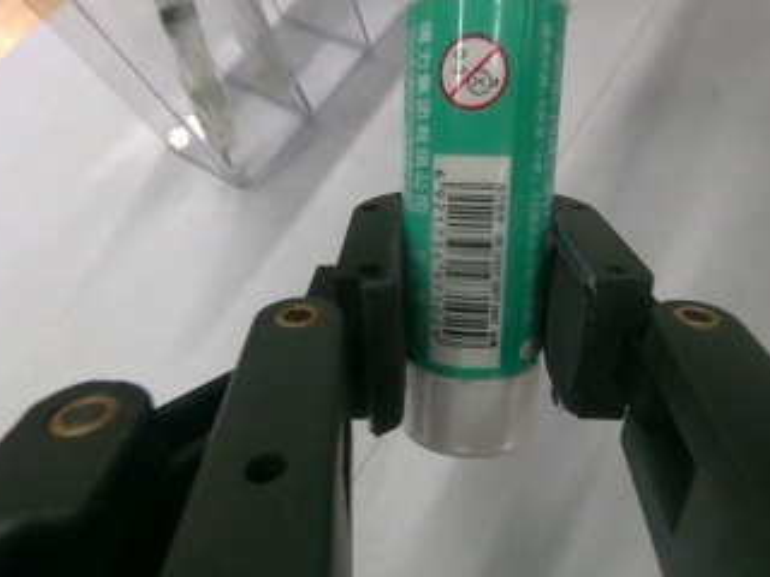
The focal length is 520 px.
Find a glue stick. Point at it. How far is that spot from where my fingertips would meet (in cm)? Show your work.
Where the fingertips would meet: pixel (456, 266), depth ≈ 10.8 cm
Glue stick: pixel (484, 42), depth ≈ 8.6 cm
Ahead = object depth - fingertip depth = 8.6 - 10.8 = -2.2 cm
Right of the fingertips ≈ 0.4 cm
Down from the fingertips ≈ -3.6 cm
Total distance = sqrt(ahead^2 + right^2 + down^2) = sqrt((-2.2)^2 + 0.4^2 + (-3.6)^2) = 4.2 cm
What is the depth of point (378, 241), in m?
0.097
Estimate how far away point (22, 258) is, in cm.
21.8
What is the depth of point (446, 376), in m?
0.101
